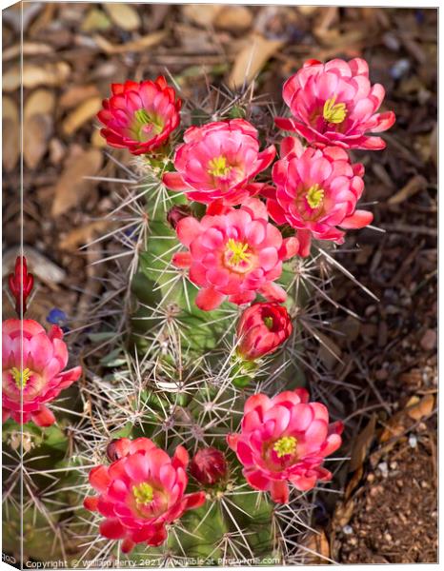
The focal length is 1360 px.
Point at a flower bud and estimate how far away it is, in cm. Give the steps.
Pixel: (262, 330)
Endpoints: (240, 356), (282, 306)
Size in the image = sqrt((282 - 240)**2 + (356 - 306)**2) = 65 px
Actual size ~ 3.4 cm
Depth = focal length * actual size / size in the image = 1360 * 3.4 / 65 = 71.1 cm
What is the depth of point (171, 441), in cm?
74.5
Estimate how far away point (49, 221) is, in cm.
102.8
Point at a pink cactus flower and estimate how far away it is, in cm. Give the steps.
Pixel: (233, 255)
Endpoints: (173, 256), (296, 252)
Size in the image = sqrt((296 - 173)**2 + (256 - 252)**2) = 123 px
Actual size ~ 6.5 cm
Depth = focal length * actual size / size in the image = 1360 * 6.5 / 123 = 71.9 cm
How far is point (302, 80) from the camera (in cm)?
73.3
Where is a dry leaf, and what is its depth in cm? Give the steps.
Pixel: (37, 126)
Endpoints: (31, 167), (43, 88)
Size in the image = sqrt((43 - 31)**2 + (167 - 88)**2) = 80 px
Actual size ~ 6.2 cm
Depth = focal length * actual size / size in the image = 1360 * 6.2 / 80 = 105.4 cm
